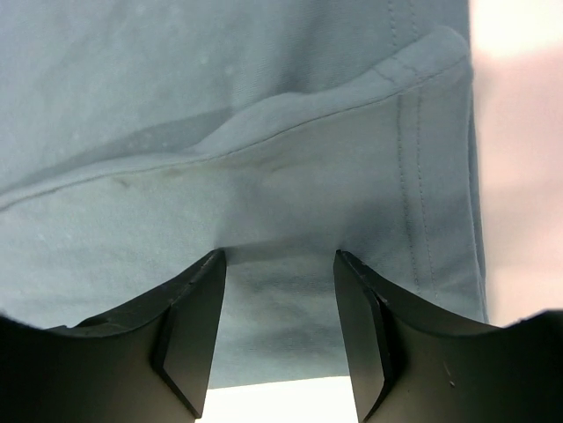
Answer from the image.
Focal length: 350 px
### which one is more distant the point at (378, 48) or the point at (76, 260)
the point at (76, 260)

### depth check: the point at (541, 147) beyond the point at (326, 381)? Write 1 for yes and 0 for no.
0

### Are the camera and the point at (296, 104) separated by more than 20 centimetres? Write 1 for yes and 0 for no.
0

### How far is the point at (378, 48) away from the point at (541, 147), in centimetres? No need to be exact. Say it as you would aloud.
seven centimetres

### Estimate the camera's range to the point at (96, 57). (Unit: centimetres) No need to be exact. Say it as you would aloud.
fourteen centimetres

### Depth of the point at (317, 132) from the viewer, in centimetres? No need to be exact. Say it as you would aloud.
thirteen centimetres

